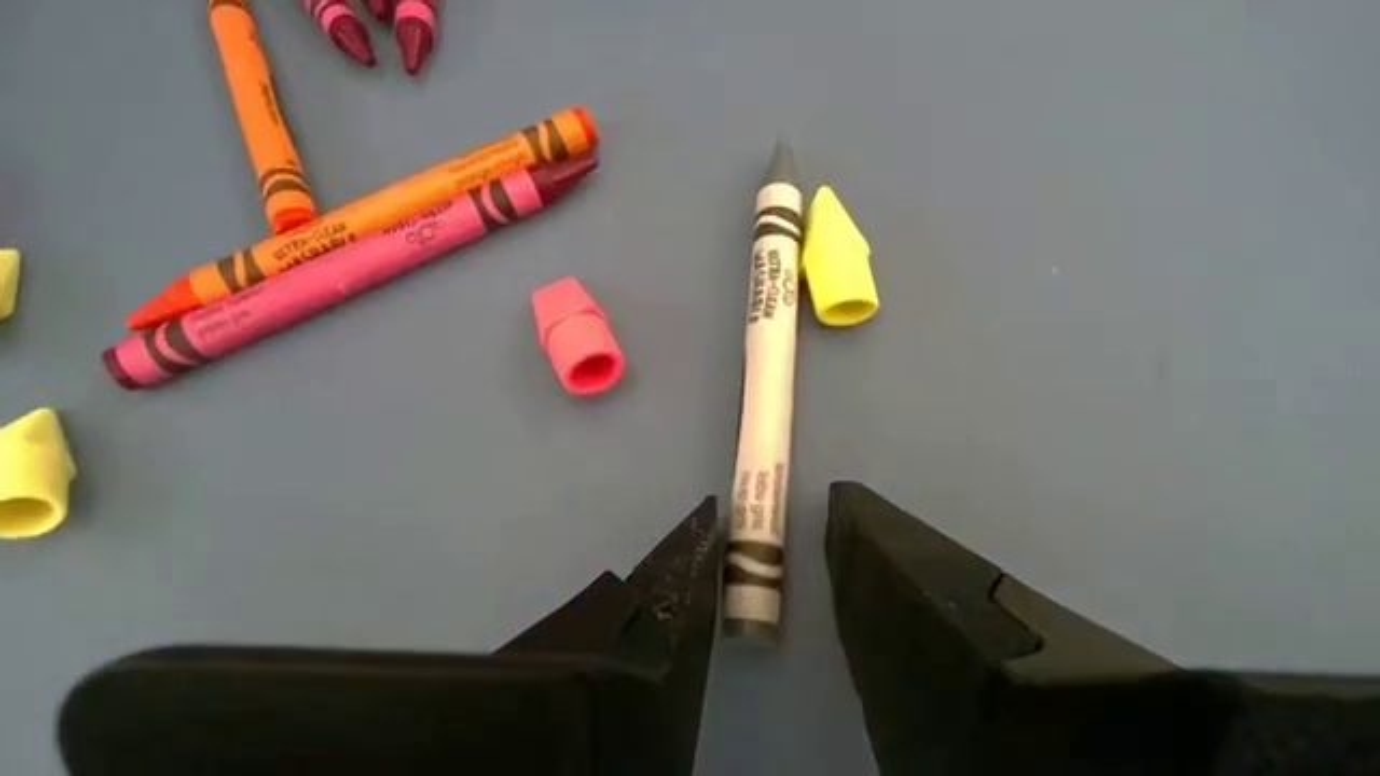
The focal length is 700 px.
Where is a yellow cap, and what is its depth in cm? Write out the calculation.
Pixel: (839, 257)
Edges: (803, 262), (871, 250)
Apparent span = sqrt((871 - 803)**2 + (262 - 250)**2) = 69 px
Real span ~ 1.1 cm
Depth = focal length * real span / apparent span = 700 * 1.1 / 69 = 11.2 cm
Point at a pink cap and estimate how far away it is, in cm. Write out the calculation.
Pixel: (578, 339)
Edges: (546, 352), (608, 323)
Apparent span = sqrt((608 - 546)**2 + (352 - 323)**2) = 68 px
Real span ~ 1.1 cm
Depth = focal length * real span / apparent span = 700 * 1.1 / 68 = 11.3 cm
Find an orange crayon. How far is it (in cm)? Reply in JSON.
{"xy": [369, 208], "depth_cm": 11.7}
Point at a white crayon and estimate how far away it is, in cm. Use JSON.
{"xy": [760, 410], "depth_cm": 10.1}
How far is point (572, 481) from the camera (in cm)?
10.5
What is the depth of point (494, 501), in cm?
10.4
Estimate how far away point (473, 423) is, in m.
0.11
